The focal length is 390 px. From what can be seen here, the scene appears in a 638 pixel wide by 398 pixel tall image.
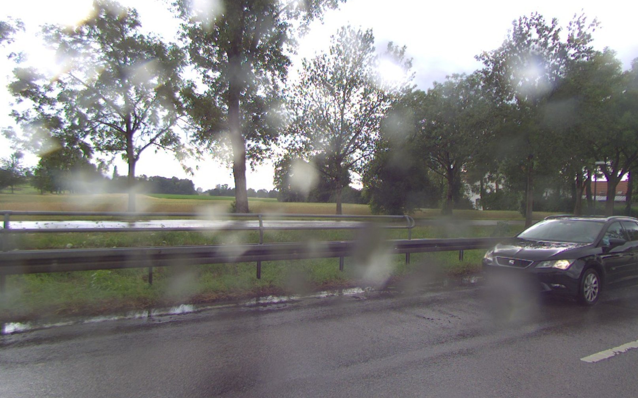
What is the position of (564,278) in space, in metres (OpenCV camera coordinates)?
(4.33, 1.35, 6.91)

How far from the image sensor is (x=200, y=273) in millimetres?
7416

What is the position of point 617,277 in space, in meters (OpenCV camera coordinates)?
(5.28, 1.33, 6.94)

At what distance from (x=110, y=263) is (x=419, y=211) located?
36.6 m

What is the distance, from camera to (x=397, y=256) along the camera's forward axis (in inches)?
441

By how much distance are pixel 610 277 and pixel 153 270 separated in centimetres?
849

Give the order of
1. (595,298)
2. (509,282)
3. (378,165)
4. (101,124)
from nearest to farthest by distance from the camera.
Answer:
(595,298)
(509,282)
(101,124)
(378,165)

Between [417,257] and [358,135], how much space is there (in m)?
16.2

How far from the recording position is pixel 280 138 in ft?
101

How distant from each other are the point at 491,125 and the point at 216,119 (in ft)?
51.5

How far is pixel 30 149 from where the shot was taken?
19.5 m

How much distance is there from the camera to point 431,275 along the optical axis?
8.70m

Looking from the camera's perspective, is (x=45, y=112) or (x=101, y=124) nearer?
(x=45, y=112)

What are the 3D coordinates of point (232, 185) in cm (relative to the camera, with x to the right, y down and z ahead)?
(-567, -84, 2552)

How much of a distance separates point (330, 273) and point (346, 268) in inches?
27.8

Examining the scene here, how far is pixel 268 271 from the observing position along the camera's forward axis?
7.97 meters

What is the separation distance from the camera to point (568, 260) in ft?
22.5

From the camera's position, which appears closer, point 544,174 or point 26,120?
point 26,120

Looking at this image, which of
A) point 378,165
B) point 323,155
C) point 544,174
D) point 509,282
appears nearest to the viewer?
point 509,282

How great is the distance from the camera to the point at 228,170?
25922 mm

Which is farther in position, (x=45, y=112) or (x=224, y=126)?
(x=224, y=126)

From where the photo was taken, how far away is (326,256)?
385 inches

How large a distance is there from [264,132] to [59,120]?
480 inches
